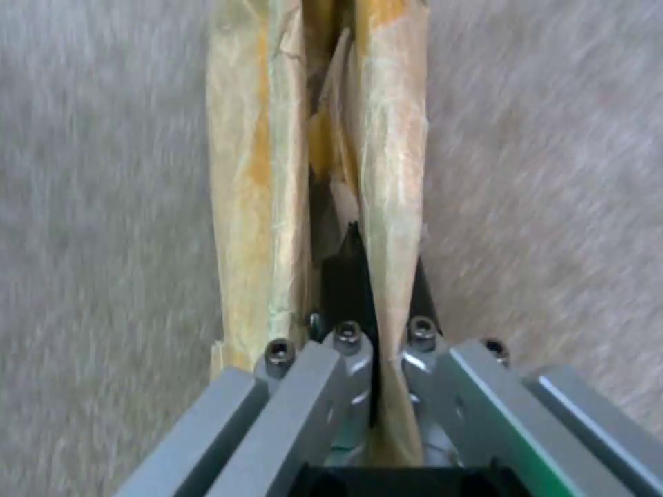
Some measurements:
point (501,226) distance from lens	14.7 centimetres
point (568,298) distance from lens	14.4 centimetres
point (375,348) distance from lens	10.5 centimetres
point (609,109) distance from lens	15.3 centimetres
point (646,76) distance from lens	15.5 centimetres
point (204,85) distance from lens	14.9 centimetres
